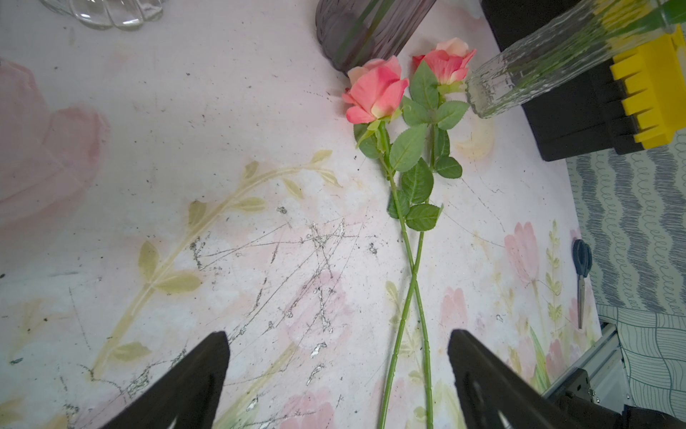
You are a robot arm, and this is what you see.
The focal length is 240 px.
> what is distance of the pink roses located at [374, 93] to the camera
241 millimetres
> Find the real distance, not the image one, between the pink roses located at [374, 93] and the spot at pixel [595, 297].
757 millimetres
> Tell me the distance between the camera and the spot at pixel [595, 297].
590 millimetres
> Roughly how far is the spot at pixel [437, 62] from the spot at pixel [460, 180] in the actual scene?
159 millimetres
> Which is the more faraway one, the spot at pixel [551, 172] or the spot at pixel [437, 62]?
the spot at pixel [551, 172]
